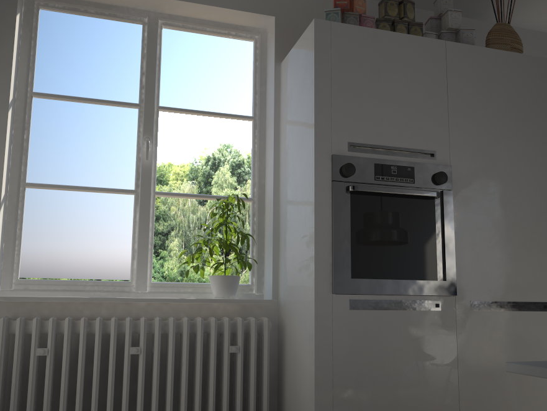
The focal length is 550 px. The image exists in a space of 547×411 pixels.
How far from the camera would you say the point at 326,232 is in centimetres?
237

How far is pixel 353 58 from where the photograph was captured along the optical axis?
256 centimetres

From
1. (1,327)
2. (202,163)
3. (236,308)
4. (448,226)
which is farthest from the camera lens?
(202,163)

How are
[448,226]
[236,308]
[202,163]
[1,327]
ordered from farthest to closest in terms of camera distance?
[202,163]
[236,308]
[448,226]
[1,327]

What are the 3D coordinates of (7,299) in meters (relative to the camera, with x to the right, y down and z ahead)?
(-1.14, 0.40, 2.35)

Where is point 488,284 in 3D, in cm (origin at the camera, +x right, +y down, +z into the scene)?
(101, 37, 257)

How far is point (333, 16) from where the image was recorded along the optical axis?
8.68 feet

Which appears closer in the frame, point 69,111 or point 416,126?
point 416,126

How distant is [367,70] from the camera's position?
2.57m

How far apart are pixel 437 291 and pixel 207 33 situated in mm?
1864

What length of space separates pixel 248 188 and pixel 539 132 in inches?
391

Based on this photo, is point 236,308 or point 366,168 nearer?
point 366,168

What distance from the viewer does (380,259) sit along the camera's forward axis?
2426 millimetres

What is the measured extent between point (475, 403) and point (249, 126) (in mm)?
10825

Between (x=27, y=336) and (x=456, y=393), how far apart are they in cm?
192

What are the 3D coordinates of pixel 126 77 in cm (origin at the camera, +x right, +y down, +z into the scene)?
(-78, -68, 295)

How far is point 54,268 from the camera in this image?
8.80ft

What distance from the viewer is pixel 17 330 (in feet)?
7.48

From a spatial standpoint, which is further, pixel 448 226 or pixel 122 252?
pixel 122 252

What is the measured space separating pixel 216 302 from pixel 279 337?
1.25 ft

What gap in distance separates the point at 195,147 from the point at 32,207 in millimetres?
9613

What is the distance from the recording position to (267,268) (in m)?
2.89

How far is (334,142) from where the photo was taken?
2457 mm
